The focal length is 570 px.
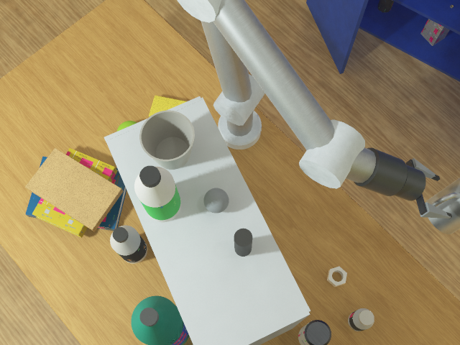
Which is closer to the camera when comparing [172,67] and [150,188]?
[150,188]

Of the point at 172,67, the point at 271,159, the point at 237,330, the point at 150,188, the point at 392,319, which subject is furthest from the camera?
the point at 172,67

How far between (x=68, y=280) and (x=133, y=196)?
1.345 ft

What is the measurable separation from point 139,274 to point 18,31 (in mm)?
1368

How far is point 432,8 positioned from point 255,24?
49.24 inches

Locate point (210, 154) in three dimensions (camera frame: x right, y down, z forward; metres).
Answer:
(-0.035, -0.031, 1.010)

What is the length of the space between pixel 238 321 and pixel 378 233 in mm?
521

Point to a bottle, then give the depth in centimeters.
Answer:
[361,320], 115.3 centimeters

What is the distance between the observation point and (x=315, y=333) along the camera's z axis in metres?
1.11

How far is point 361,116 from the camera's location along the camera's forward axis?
2070mm

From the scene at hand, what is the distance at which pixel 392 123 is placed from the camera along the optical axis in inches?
81.02

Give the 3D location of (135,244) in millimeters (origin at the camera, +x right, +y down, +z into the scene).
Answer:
(-198, 151, 1187)

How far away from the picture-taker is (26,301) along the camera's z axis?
1873 mm

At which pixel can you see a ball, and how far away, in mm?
(215, 200), 938 mm

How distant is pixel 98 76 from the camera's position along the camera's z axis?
1.45 m

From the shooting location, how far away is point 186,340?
1226mm

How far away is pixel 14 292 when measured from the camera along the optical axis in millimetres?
1884

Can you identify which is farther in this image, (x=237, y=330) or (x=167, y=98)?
(x=167, y=98)

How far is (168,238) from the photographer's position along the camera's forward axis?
96.1 cm
